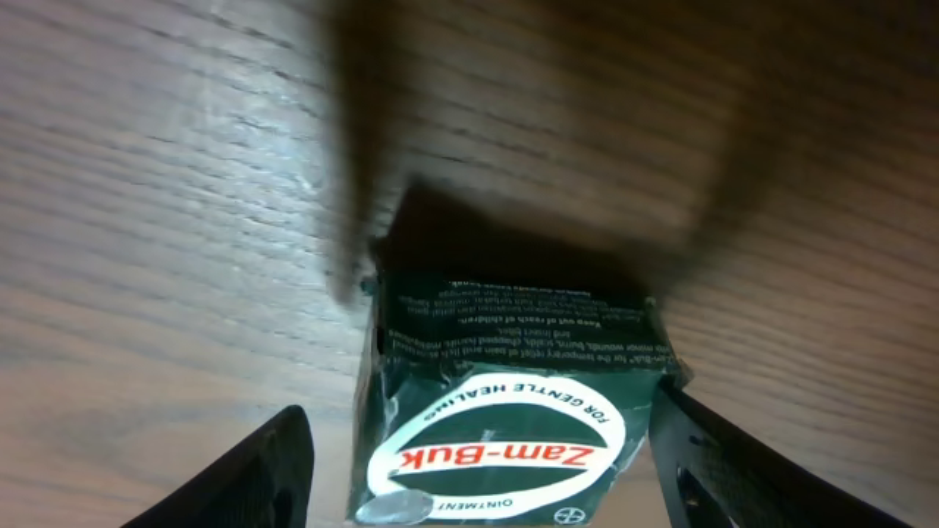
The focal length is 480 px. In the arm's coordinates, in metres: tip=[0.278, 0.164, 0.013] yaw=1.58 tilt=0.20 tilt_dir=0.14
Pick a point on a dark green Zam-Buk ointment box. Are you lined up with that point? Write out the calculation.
Dark green Zam-Buk ointment box: pixel (514, 371)
Spot straight below the gripper: (464, 436)
Error right in the image ≈ 0.009 m
Error up in the image ≈ 0.022 m
Image right, in the arm's axes = (cos(yaw), sin(yaw)) = (cos(1.58), sin(1.58)) = (-0.009, 1.000)
Image up, in the arm's axes = (-sin(yaw), cos(yaw)) = (-1.000, -0.009)
Move = error right × image right + error up × image up = 0.009 × (-0.009, 1.000) + 0.022 × (-1.000, -0.009) = (-0.022, 0.009) m
Target = tip + move = (0.278, 0.164) + (-0.022, 0.009) = (0.256, 0.173) m
Length of the move = √((-0.022)² + 0.009²) = 0.024 m
Lined up (within 0.02 m)? 0.024 ≥ 0.02, so no
